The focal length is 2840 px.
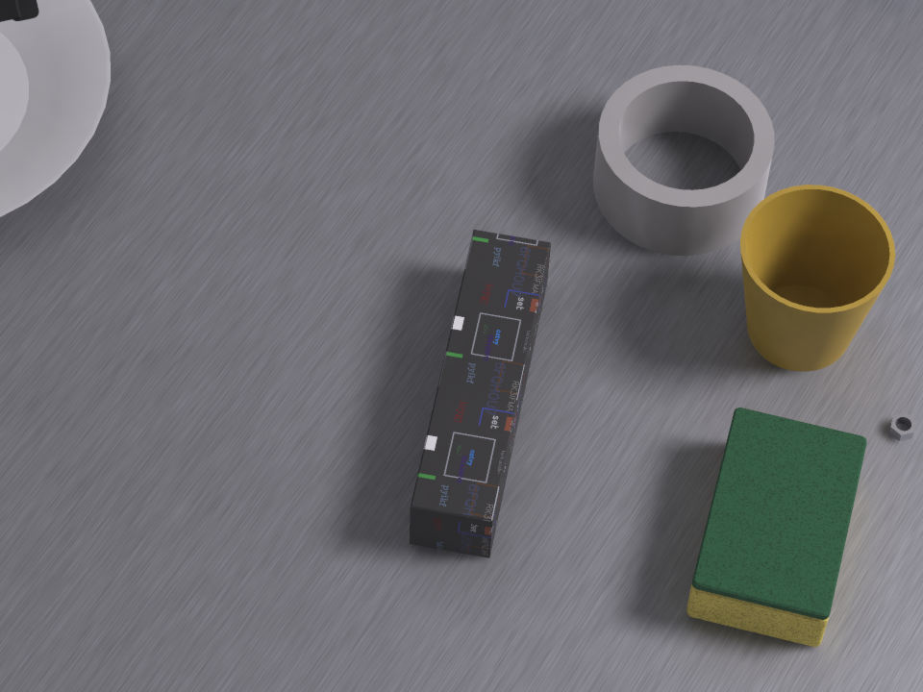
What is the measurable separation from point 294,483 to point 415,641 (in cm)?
11.4

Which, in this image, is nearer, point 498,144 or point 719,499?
point 719,499

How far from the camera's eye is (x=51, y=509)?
4.943 feet

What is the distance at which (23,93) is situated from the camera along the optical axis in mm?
1649

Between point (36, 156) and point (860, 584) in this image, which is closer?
point (860, 584)

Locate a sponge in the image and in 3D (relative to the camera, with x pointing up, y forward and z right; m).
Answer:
(777, 527), at (-0.094, 1.469, 0.164)

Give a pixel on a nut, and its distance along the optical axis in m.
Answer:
[902, 420], 1.546 m

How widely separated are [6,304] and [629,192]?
35.1 cm

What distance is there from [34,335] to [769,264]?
40.8 cm

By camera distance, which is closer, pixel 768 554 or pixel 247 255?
pixel 768 554

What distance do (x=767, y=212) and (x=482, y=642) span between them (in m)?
0.28

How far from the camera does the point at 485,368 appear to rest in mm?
1512

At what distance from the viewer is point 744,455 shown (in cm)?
149.1

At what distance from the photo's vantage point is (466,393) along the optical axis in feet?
4.93

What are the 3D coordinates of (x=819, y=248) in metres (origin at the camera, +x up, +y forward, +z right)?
(0.054, 1.567, 0.198)

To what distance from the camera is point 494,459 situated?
1.48m

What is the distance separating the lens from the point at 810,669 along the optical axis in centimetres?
146.8

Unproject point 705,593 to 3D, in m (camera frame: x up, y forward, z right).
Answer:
(-0.127, 1.456, 0.125)

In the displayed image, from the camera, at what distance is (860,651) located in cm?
147.4
